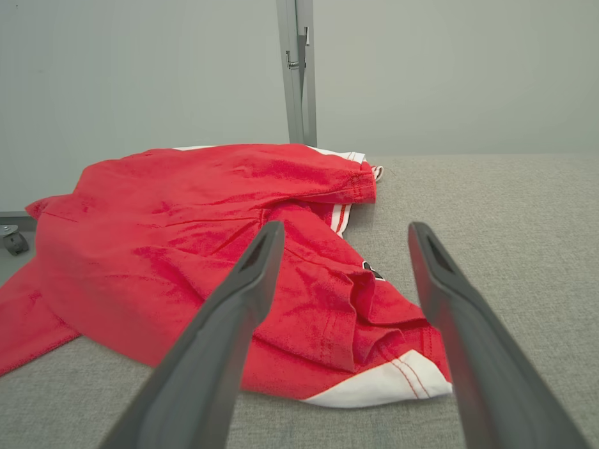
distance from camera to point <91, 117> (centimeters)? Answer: 70.2 cm
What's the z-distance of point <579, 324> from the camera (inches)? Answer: 7.1 in
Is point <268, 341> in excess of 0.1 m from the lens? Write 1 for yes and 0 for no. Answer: 1
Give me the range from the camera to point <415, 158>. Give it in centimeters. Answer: 40.7 cm
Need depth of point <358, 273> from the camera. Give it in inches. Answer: 7.2 in
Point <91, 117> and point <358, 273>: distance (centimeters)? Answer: 75.2 cm
